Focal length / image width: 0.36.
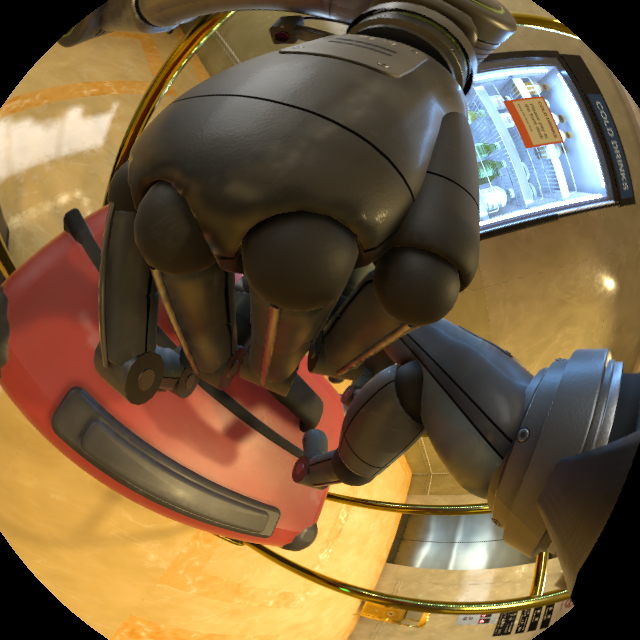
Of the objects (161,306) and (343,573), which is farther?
(343,573)

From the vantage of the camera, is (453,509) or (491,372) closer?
(491,372)

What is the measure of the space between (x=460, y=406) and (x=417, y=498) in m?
3.50

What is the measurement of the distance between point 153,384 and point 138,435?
8.0 cm

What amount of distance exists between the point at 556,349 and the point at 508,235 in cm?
102.7

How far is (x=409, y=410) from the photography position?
7.8cm

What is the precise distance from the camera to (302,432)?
0.21 metres

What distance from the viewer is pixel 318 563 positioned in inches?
37.09

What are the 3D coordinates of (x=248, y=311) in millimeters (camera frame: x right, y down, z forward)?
(-28, -3, 89)

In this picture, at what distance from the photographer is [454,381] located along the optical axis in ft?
0.20

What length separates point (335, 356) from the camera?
67mm

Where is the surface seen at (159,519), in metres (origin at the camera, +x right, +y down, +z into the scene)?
(-0.586, 0.728, 0.466)

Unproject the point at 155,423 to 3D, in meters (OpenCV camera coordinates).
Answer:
(-0.101, 0.064, 0.107)

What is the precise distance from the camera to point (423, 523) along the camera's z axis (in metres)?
2.14

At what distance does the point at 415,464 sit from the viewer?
8.227ft

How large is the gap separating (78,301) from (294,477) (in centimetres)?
17.2

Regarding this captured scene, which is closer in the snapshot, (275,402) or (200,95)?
(200,95)

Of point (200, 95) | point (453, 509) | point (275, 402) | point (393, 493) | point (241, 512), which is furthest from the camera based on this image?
point (393, 493)

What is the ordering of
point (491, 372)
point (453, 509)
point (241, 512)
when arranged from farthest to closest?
point (453, 509) > point (241, 512) > point (491, 372)

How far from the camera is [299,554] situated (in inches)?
34.35

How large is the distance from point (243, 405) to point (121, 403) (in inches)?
3.67

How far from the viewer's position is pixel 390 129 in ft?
0.09

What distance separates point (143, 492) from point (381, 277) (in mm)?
162
